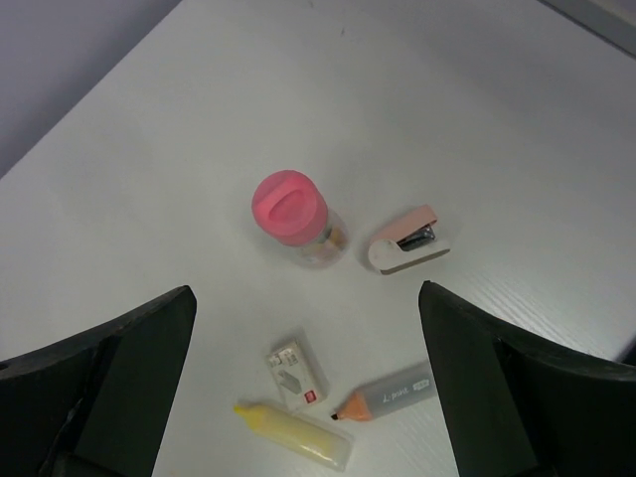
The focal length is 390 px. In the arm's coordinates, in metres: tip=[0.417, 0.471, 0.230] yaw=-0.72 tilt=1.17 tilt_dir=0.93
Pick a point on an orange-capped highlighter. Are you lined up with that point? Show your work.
Orange-capped highlighter: pixel (409, 387)
Spot straight below the gripper: (359, 327)
Gap right in the image: about 0.038 m
Gap up in the image: about -0.046 m
Image right, in the arm's axes = (cos(yaw), sin(yaw)) = (cos(-0.72), sin(-0.72)) = (0.752, -0.659)
Image up, in the arm's axes = (-sin(yaw), cos(yaw)) = (0.659, 0.752)
Move = gap right * image right + gap up * image up = 0.038 * (0.752, -0.659) + (-0.046) * (0.659, 0.752) = (-0.002, -0.060) m
Target = tip + move = (0.417, 0.471) + (-0.002, -0.060) = (0.415, 0.411) m
Distance to move = sqrt((-0.002)^2 + (-0.060)^2) = 0.060 m
Lined up (within 0.02 m)? 0.060 >= 0.02, so no
